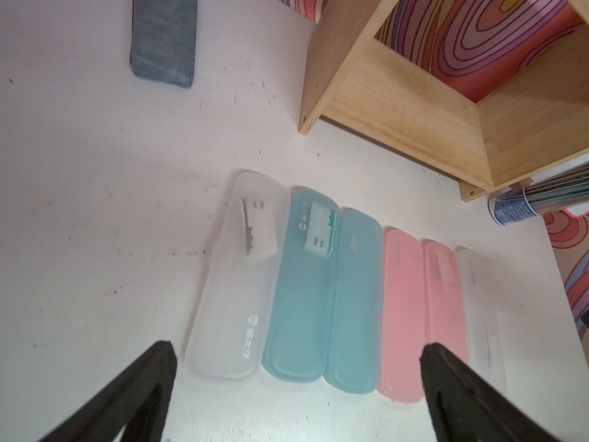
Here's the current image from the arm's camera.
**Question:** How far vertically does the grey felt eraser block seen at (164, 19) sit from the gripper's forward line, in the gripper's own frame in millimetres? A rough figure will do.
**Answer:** up 155 millimeters

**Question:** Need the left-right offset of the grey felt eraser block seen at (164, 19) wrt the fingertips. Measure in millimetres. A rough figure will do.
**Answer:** left 174 millimeters

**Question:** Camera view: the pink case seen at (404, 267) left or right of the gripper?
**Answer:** right

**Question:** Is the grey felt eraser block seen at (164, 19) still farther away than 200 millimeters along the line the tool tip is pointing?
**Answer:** yep

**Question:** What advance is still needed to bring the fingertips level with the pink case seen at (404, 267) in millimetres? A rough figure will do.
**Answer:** 249 millimeters

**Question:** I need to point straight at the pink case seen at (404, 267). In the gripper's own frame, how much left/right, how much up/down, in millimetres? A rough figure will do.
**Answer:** right 157 millimeters and down 152 millimeters

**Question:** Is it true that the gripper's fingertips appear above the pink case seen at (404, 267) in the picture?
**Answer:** nope

